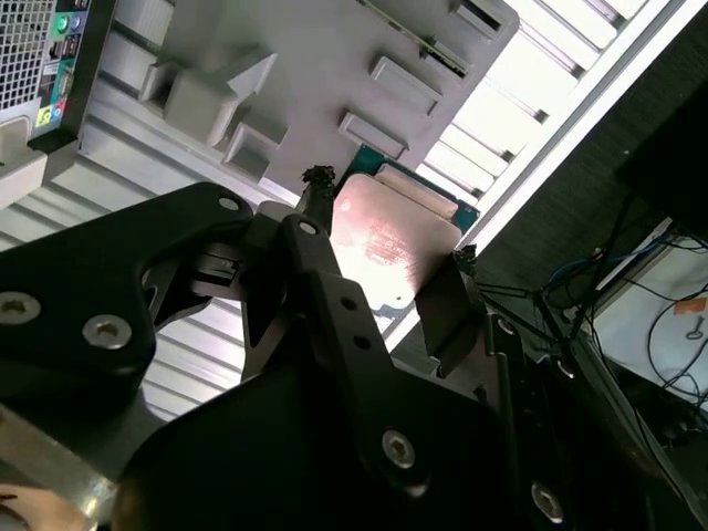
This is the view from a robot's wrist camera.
Q1. Tell me the depth offset from the spot at pixel (50, 324) to the spot at pixel (624, 311). Roughly is fine.
A1. Just about 1259 millimetres.

Q2. what is distance between the spot at pixel (125, 429) and the cpu at (394, 239)
Roughly is fine.
A2. Estimated: 98 millimetres.

Q3. does the spot at pixel (243, 170) sit further than 500 millimetres away from the lens
Yes or no?
A3. no

Q4. As seen in the photo, which lies farther from the camera: the cpu at (394, 239) or the spot at pixel (648, 379)?
A4. The spot at pixel (648, 379) is further.

